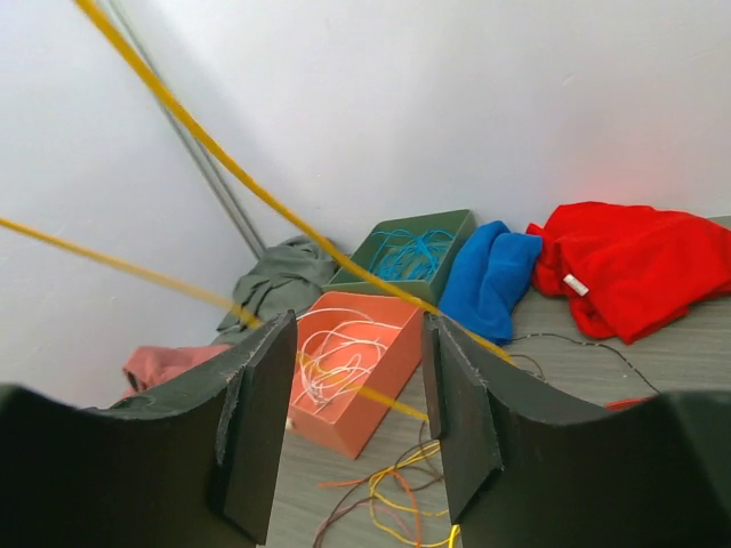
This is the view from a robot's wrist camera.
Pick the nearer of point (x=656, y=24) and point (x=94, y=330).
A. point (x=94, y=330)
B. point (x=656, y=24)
B
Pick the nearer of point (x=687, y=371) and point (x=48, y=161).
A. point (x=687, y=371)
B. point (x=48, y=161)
A
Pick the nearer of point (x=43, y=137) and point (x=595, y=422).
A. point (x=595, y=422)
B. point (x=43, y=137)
A
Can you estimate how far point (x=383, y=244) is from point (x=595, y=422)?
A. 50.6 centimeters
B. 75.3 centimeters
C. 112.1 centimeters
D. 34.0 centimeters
B
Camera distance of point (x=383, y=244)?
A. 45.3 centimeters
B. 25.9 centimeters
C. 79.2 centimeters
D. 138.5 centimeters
C
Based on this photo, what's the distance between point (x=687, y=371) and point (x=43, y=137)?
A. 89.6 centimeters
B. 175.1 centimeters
A
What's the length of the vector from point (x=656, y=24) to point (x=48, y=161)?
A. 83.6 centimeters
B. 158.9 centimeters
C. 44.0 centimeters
A
